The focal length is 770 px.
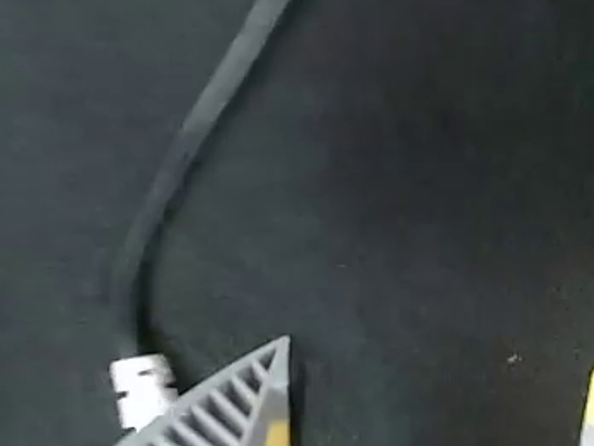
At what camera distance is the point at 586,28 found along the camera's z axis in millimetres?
145

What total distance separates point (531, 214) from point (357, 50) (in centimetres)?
4.7

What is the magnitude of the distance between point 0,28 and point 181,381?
80 mm

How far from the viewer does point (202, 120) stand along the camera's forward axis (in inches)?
6.14

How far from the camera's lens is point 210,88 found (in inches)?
6.09

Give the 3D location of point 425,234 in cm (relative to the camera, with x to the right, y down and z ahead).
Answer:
(2.6, 0.2, 15.5)

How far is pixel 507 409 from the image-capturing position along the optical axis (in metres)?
0.16

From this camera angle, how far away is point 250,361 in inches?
4.69

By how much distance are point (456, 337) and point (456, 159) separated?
0.120ft

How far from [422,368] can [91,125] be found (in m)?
0.08

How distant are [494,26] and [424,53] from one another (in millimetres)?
14

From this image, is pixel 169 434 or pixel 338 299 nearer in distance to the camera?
pixel 169 434

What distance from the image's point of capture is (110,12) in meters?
0.15

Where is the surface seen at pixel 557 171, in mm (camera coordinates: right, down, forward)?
(51, -10, 150)

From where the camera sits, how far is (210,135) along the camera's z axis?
15.7 cm

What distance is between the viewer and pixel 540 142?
0.15 m

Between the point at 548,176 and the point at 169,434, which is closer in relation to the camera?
the point at 169,434

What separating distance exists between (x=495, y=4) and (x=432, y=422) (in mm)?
85

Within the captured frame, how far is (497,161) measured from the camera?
15.1 centimetres

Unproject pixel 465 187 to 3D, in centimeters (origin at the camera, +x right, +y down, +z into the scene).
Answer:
(3.3, -0.7, 15.2)

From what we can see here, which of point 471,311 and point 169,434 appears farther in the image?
point 471,311
